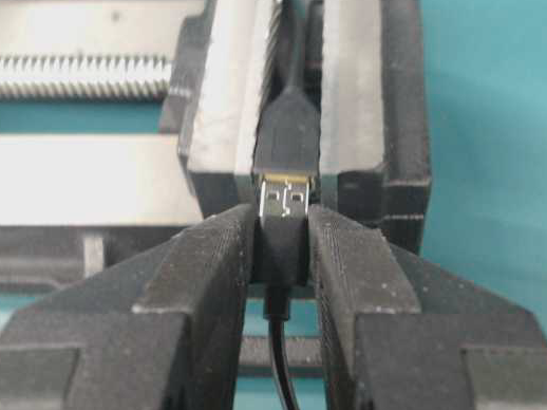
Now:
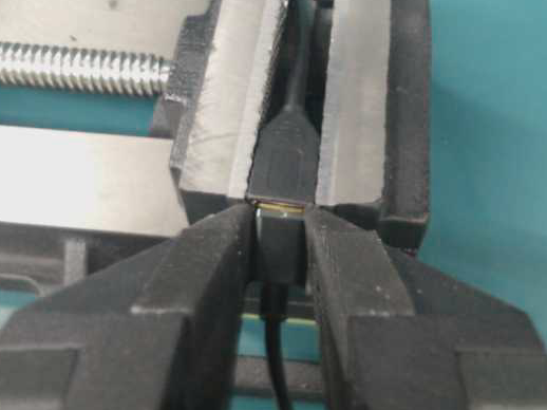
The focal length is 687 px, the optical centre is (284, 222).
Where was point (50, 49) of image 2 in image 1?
[57, 57]
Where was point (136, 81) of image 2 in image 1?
[141, 82]
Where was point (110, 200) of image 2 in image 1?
[123, 195]
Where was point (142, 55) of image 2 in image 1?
[144, 56]
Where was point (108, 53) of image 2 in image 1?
[112, 56]
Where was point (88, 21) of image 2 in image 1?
[92, 35]
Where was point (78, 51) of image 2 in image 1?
[84, 57]
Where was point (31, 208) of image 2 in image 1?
[48, 208]
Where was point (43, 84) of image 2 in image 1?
[53, 93]
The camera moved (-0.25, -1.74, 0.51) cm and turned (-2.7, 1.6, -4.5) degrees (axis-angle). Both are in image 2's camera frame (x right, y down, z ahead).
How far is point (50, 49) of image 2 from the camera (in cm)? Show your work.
Same point in image 1: (57, 57)
Lens distortion: small
Without the rotation = (57, 57) rotated by (2.7, -1.6, 4.5) degrees = (48, 2)
Parallax in y = 2 - 49 = -47 px
Pixels from centre = 2 - 222 = -220 px
Depth = (focal length · move down - pixels from centre · move ahead) / parallax = (687 · (-1.74) - (-220) · 0.51) / (-47) = (-1195.38 - (-112.2)) / (-47) = -1083.18 / (-47) = 23.0 cm
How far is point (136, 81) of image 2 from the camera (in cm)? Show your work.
Same point in image 1: (141, 82)
Lens distortion: small
Without the rotation = (141, 82) rotated by (2.7, -1.6, 4.5) degrees = (132, 35)
Parallax in y = 35 - 81 = -46 px
Pixels from centre = 35 - 222 = -187 px
Depth = (focal length · move down - pixels from centre · move ahead) / parallax = (687 · (-1.74) - (-187) · 0.51) / (-46) = (-1195.38 - (-95.37)) / (-46) = -1100.01 / (-46) = 23.9 cm
